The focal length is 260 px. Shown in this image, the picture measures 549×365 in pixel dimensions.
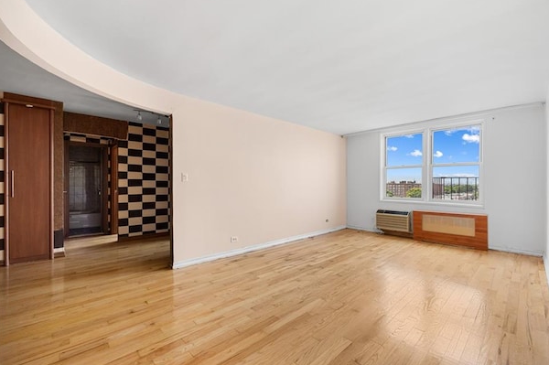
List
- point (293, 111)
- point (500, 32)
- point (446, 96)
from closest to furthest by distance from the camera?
point (500, 32) < point (446, 96) < point (293, 111)

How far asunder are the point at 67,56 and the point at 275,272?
3276mm

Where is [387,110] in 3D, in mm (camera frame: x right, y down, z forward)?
(1963, -1257, 4481)

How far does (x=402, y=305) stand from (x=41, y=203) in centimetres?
523

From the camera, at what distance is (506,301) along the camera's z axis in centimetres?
262

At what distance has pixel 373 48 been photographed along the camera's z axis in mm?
2438

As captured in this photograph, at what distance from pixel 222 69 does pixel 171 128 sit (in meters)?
1.32

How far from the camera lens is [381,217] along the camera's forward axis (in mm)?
5883

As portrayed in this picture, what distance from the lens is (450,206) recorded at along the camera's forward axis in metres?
5.08

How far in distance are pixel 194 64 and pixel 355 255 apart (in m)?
3.64

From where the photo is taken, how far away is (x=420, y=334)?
6.78 ft

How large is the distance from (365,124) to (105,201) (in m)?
6.17

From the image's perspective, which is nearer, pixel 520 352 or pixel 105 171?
pixel 520 352

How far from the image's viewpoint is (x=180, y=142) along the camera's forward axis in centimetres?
380

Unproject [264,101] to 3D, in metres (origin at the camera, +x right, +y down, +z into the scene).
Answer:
(-0.15, -1.28, 4.08)

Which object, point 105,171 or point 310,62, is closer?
point 310,62

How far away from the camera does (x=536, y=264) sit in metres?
3.74

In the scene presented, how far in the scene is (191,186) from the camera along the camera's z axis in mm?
3905

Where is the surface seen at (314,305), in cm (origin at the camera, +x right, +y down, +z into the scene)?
(39, 122, 255)

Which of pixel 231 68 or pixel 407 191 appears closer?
pixel 231 68

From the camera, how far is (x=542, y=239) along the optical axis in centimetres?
414

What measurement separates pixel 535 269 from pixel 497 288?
1.22m

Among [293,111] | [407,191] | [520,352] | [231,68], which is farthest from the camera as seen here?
[407,191]
